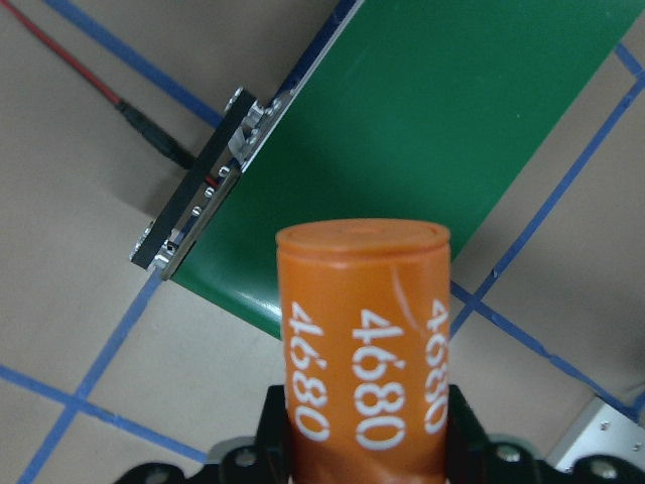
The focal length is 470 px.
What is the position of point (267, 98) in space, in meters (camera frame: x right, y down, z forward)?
(-0.042, -0.100, 0.327)

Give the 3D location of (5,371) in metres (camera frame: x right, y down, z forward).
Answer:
(-0.232, 0.094, 0.335)

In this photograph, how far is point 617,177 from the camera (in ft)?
1.303

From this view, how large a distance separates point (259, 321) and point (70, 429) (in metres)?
0.193

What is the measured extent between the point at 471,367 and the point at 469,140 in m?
0.219

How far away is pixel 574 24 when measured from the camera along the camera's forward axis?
27.7 centimetres

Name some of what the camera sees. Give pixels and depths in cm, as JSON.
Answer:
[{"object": "orange cylinder", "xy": [362, 344], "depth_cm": 11.2}]

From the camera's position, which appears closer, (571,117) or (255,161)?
(255,161)

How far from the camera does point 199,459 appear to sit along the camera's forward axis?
0.381 meters

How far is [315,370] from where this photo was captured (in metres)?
0.118

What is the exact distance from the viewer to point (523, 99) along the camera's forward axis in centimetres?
28.3

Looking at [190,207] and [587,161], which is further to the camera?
[587,161]

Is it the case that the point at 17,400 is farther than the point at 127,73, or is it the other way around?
the point at 17,400

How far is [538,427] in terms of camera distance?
0.442 m

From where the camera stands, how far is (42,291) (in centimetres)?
32.7

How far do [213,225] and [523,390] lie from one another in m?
0.329

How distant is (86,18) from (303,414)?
0.294 metres

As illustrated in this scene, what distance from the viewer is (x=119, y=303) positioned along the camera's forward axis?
1.114 ft
